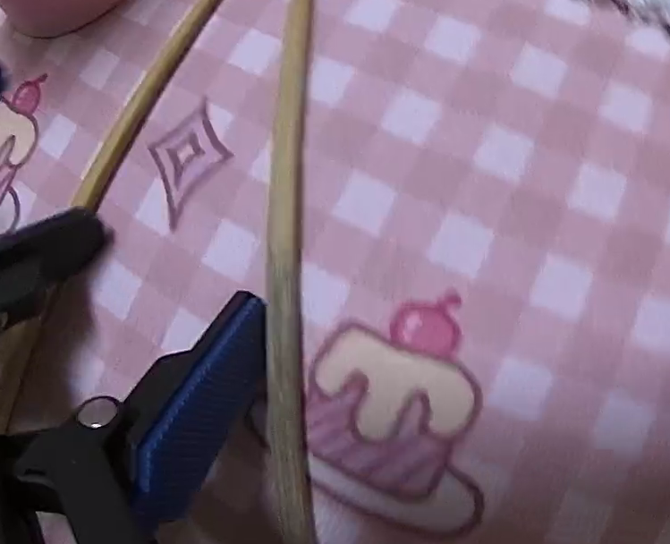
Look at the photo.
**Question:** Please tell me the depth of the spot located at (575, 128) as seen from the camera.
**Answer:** About 12 cm

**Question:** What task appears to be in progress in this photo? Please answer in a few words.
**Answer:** Manipulating thin wooden sticks.

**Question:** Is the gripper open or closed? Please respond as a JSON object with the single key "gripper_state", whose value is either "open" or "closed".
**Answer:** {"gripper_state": "open"}

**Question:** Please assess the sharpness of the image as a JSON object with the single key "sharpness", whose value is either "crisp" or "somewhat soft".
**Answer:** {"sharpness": "somewhat soft"}

